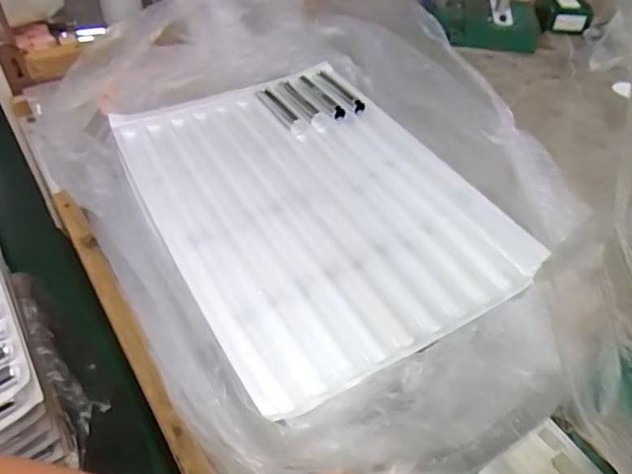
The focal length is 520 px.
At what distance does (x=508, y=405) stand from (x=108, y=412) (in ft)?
1.99

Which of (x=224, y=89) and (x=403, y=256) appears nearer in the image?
(x=403, y=256)

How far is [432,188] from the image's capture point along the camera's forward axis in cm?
58.1

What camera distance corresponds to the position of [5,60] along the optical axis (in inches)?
28.63

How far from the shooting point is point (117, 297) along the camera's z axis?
1.600 feet

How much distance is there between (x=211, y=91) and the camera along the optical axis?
2.239 feet

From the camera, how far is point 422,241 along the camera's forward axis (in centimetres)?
52.9

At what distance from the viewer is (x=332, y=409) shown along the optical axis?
15.38 inches

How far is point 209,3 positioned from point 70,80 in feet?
0.73

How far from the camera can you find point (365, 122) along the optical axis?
2.173ft

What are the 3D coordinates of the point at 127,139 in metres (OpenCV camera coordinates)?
(-0.226, -0.118, 0.621)

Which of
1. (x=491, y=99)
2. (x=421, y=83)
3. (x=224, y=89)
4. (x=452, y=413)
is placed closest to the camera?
(x=452, y=413)

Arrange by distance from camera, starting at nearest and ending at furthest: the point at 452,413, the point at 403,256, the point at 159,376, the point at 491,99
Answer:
the point at 452,413 < the point at 159,376 < the point at 403,256 < the point at 491,99

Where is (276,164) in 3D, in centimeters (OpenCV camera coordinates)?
(-4.4, -8.3, 58.9)

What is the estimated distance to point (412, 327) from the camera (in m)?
0.45

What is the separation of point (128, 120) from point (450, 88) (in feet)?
1.26

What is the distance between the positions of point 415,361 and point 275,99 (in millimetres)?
408

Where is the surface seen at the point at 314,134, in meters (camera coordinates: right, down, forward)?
(-0.002, -0.126, 0.630)

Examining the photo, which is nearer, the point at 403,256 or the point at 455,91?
the point at 403,256

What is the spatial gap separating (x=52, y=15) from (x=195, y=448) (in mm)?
712

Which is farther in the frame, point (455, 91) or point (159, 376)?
point (455, 91)

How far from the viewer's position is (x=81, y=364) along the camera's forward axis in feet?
2.68

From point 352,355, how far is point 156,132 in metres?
0.38
